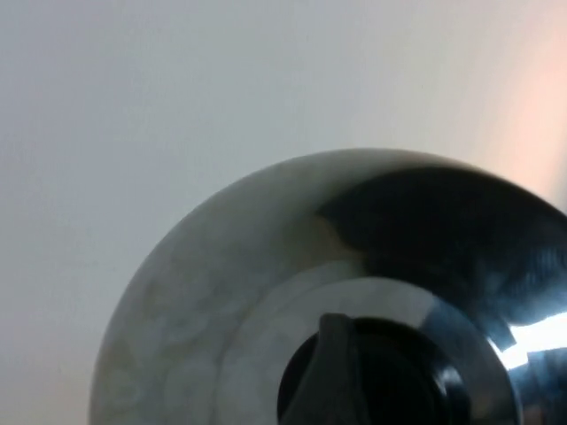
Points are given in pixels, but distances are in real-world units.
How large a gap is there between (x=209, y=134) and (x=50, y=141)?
0.103 meters

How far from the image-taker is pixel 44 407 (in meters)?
0.426

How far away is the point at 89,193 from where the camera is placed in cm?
36.5

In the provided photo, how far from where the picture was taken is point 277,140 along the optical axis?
14.73 inches

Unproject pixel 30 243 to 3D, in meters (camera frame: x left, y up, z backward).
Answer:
(0.175, -0.016, -0.378)

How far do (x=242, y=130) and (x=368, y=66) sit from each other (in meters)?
0.101

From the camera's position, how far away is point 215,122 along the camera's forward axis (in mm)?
362

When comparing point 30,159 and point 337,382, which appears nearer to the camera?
point 337,382

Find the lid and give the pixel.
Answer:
(222, 292)

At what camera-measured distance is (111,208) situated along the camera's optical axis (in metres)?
0.368

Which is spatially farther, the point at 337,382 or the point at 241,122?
the point at 241,122

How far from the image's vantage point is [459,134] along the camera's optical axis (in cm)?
41.0

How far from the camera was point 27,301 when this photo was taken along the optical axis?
15.67 inches

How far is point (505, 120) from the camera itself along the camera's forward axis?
1.374ft

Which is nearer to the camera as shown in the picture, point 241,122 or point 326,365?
point 326,365

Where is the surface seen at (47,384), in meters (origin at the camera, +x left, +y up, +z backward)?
(0.182, -0.129, -0.422)

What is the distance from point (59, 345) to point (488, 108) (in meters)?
0.376
